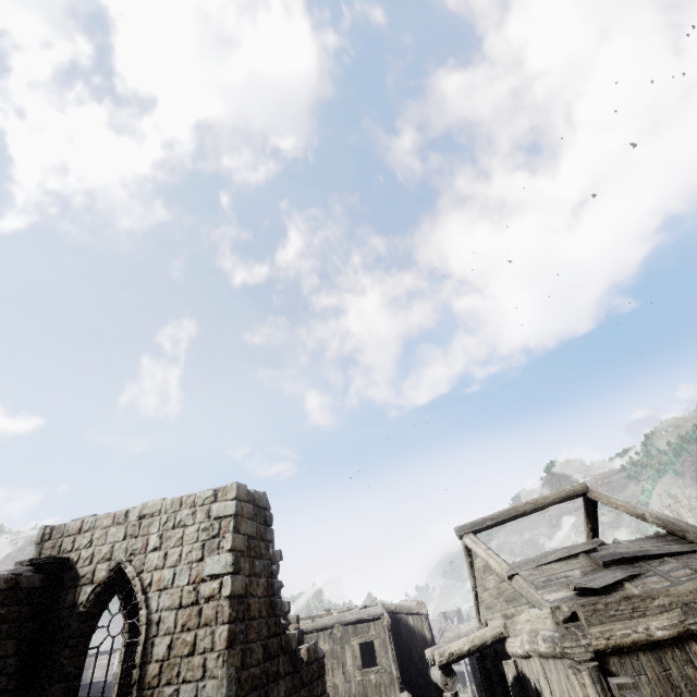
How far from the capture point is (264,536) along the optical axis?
9609 millimetres

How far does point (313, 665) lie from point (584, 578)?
8.02 metres

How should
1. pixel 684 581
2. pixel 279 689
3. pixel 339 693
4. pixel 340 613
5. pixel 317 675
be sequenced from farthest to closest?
pixel 340 613 > pixel 339 693 > pixel 317 675 > pixel 279 689 > pixel 684 581

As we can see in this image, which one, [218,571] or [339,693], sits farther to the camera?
[339,693]

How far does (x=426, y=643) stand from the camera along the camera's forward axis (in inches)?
685

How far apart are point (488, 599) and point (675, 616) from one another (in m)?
6.18

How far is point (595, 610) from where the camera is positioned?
7297 millimetres

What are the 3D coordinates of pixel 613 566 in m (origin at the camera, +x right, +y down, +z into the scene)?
(6.42, 5.29, 8.44)

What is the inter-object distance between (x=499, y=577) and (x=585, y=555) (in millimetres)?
2467

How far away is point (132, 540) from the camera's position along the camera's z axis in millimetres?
8836

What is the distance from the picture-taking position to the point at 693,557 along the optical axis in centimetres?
836

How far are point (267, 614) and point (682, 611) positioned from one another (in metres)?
9.06

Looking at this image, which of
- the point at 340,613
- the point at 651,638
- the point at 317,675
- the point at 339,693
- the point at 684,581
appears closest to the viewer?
the point at 651,638

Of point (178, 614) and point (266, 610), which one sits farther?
point (266, 610)

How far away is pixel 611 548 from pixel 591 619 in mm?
2733

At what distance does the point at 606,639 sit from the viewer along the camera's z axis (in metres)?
6.91

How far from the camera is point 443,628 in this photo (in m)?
45.7

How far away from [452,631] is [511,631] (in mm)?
45291

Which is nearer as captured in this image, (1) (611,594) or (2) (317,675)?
(1) (611,594)

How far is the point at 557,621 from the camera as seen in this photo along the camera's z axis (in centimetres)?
743

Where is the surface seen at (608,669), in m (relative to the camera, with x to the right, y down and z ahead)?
(5.01, 6.18, 6.72)

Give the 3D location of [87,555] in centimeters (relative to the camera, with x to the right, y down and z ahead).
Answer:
(-668, 532, 893)

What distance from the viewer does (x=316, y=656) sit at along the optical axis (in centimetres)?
1068
